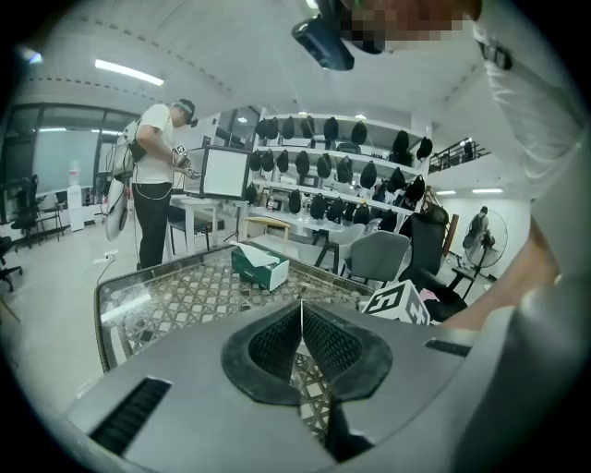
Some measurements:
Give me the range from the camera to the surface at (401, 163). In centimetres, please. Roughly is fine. 114 centimetres
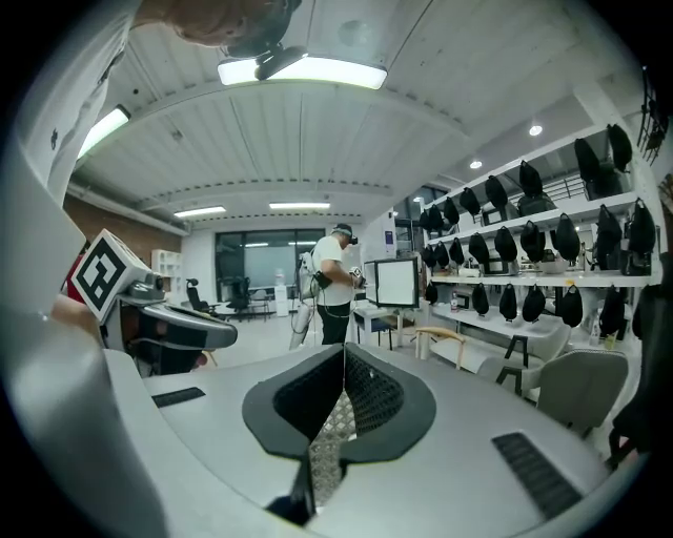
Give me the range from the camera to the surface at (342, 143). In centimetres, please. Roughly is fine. 181 centimetres
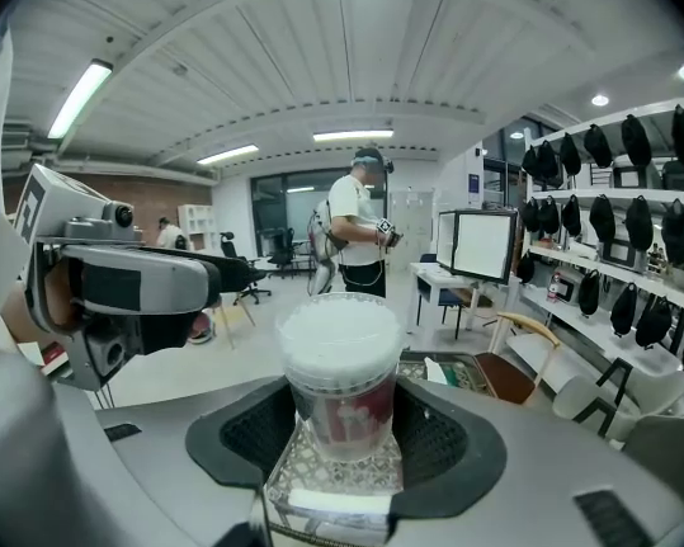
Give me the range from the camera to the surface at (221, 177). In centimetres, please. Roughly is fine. 434 centimetres
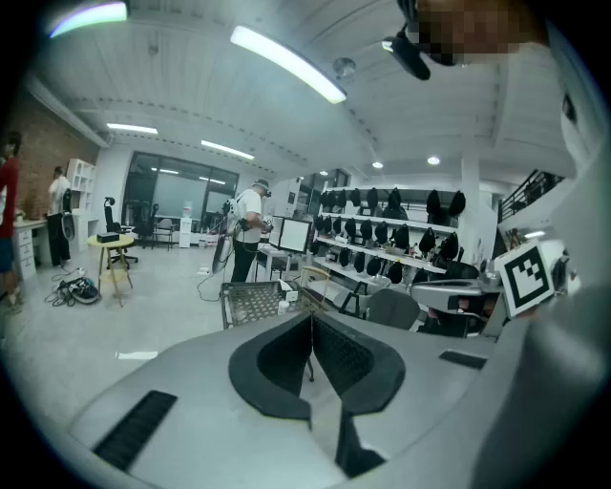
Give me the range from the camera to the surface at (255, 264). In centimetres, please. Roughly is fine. 236 centimetres
